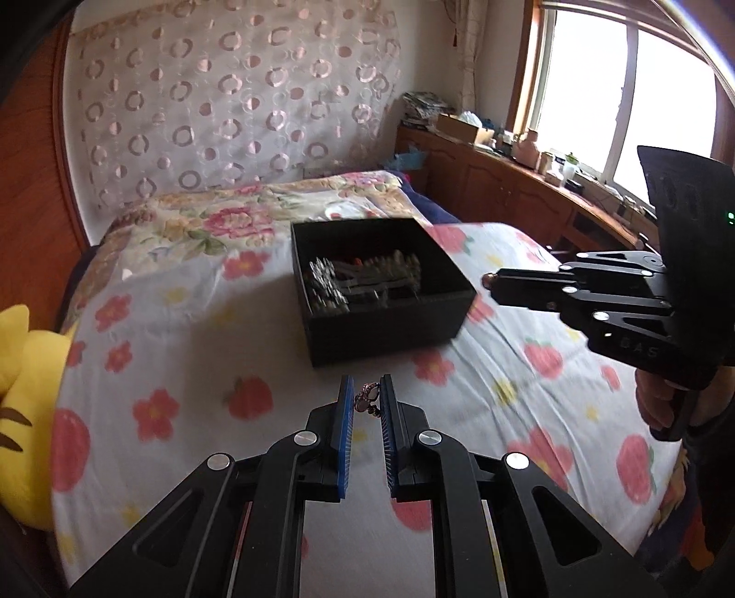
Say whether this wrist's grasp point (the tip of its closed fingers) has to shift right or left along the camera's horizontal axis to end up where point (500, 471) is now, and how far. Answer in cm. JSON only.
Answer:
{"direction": "right", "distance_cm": 3.9}

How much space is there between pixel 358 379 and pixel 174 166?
199.6 cm

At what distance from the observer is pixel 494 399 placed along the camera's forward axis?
0.662 ft

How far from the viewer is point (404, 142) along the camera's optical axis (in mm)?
1903

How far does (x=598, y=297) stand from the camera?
0.11m

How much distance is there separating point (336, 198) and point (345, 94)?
1.14 m

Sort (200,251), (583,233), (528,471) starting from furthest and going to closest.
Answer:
(583,233)
(200,251)
(528,471)

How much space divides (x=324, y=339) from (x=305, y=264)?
0.11 meters

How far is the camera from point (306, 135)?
1.67 m

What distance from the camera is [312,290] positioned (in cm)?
22.6

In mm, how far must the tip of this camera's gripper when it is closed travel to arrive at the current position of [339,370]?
82

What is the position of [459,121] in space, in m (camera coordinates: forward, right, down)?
(1.429, 0.584, -1.214)

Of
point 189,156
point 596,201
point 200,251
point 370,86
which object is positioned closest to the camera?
point 200,251

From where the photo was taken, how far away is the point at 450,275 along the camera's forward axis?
0.23m

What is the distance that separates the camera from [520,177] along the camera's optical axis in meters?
1.20

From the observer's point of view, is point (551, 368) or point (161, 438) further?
point (551, 368)

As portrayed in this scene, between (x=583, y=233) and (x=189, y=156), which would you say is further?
(x=189, y=156)

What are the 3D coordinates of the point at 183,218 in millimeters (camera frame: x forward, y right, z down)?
(879, -708, -365)

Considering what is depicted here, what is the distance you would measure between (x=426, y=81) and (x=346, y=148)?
0.92 m

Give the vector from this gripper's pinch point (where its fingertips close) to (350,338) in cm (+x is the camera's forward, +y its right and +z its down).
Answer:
(6.3, -1.1, -1.7)

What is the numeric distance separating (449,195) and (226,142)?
1.53m

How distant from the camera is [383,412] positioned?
0.315ft

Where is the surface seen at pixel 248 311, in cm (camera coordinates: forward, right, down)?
(24.1, -10.8, -0.1)

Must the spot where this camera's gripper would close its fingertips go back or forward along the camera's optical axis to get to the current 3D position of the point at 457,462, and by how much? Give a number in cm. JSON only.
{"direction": "back", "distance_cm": 6.3}

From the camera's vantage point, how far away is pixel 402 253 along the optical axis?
0.973 feet

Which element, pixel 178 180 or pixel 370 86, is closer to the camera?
pixel 178 180

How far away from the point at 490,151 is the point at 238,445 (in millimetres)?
1867
